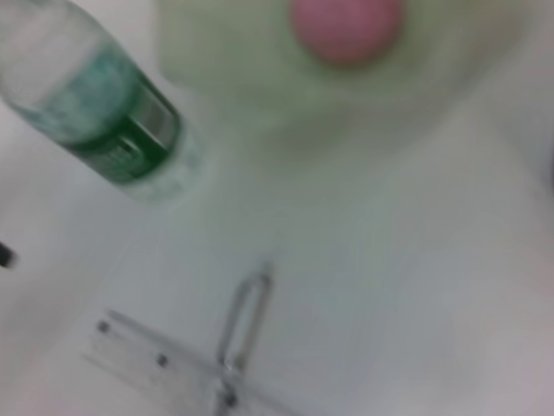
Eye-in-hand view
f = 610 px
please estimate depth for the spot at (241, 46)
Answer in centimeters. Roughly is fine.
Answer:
39
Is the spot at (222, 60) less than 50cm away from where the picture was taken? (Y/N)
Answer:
Y
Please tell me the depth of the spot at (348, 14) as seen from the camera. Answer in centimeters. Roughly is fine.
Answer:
32
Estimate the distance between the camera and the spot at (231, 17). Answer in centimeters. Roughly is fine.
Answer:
40
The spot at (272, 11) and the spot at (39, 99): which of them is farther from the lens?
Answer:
spot at (272, 11)
